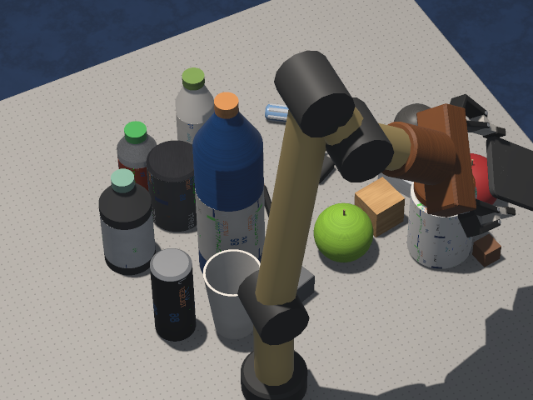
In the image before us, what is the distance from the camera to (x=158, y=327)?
8.294 ft

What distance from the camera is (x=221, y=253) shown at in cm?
250.2

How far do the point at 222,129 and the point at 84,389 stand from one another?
0.382m

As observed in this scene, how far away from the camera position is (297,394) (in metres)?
2.456

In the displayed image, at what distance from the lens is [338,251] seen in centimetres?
257.9

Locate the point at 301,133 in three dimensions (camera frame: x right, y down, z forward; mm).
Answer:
(38, -72, 2129)

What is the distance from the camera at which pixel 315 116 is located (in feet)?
6.855

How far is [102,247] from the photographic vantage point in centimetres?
264.4

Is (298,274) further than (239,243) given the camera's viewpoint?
No

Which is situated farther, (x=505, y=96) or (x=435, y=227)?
(x=505, y=96)

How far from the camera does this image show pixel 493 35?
12.410 feet

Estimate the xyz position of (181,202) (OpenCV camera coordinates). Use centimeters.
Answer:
(-11.2, 0.3, 261.1)

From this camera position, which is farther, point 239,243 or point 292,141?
point 239,243

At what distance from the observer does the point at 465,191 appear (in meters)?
2.261

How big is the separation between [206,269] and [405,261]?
0.294 meters

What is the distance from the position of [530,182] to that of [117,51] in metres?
1.514

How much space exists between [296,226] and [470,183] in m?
0.212
